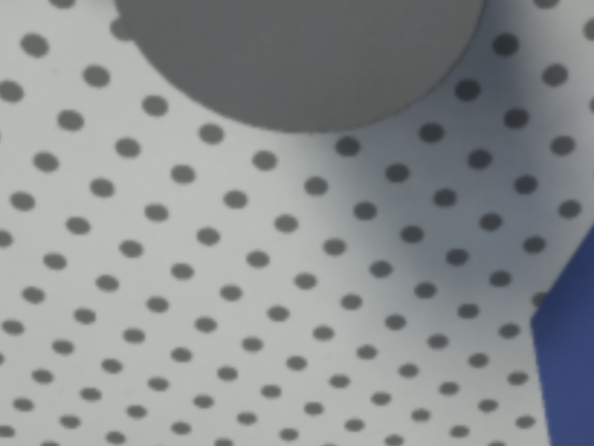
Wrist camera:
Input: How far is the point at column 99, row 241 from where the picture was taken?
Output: 0.225 m
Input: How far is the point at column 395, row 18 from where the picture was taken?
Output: 0.134 m
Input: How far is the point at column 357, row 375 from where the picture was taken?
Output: 0.247 m
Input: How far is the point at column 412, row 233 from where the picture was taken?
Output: 0.220 m
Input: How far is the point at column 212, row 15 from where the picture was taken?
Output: 0.135 m
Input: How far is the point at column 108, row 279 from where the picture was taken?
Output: 0.231 m
